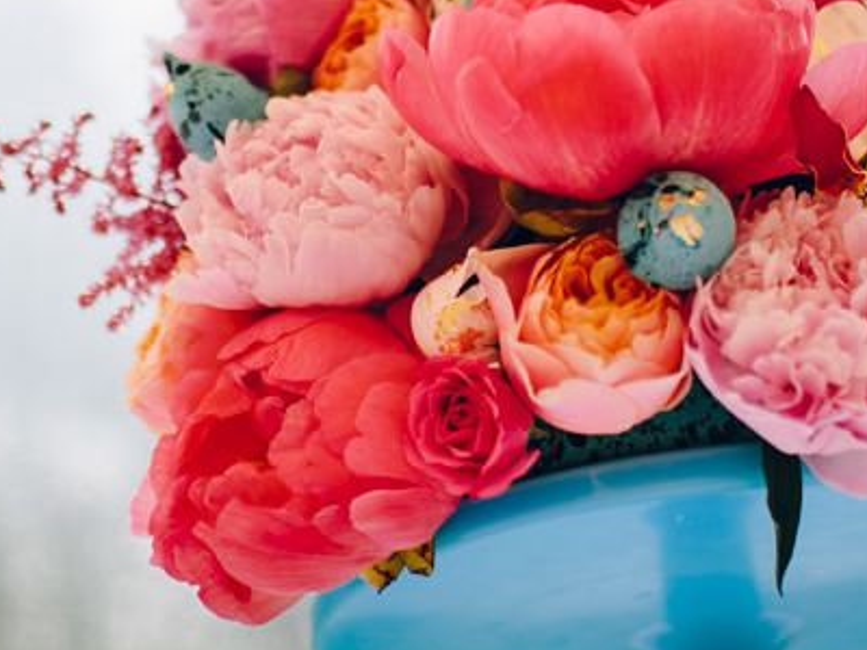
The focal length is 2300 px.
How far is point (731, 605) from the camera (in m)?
0.643
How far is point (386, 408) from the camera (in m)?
0.557
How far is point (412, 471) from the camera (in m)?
0.551
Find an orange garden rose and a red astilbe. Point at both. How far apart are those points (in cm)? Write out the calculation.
Orange garden rose: pixel (586, 334), depth ~ 54.5 cm
Red astilbe: pixel (68, 180), depth ~ 63.3 cm
Difference in the image plane ~ 14.3 cm
Depth difference = 63.3 - 54.5 = 8.8 cm
Total distance = sqrt(difference in the image plane**2 + depth difference**2) = sqrt(14.3**2 + 8.8**2) = 16.8 cm
